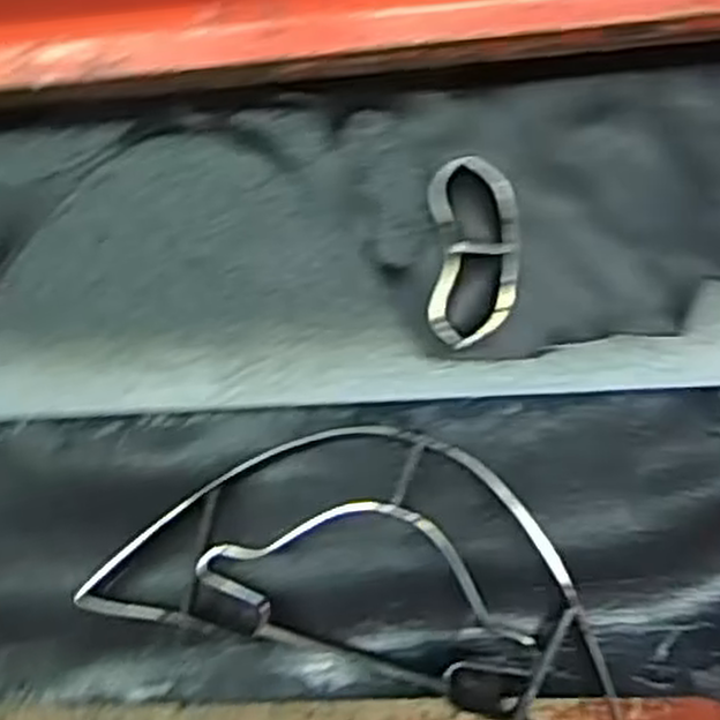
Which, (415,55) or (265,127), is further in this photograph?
(265,127)

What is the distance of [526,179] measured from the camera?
426mm

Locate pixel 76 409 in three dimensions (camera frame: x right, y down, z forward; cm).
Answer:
(-13.7, 2.4, 43.7)

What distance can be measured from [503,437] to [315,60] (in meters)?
0.208

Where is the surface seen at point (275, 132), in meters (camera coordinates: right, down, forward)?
(-0.039, -0.105, 0.430)

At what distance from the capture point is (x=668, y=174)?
42.4cm

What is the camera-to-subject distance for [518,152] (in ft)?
1.396

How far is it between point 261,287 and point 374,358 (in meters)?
0.063

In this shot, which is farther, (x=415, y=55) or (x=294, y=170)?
(x=294, y=170)

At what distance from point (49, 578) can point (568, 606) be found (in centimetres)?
25.8

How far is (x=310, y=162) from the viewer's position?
431 millimetres

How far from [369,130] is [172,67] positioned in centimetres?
10.2

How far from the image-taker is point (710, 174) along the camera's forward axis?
1.390 feet

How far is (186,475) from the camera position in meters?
0.461

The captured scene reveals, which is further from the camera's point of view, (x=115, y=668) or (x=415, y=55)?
(x=115, y=668)

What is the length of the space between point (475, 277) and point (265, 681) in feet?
0.718

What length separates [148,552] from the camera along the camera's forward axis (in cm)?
43.3

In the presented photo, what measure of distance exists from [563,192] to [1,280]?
0.878 ft

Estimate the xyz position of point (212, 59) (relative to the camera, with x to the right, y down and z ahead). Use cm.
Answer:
(-5.9, -11.9, 37.0)

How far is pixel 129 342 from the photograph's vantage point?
17.19 inches

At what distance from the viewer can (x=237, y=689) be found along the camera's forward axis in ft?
1.445
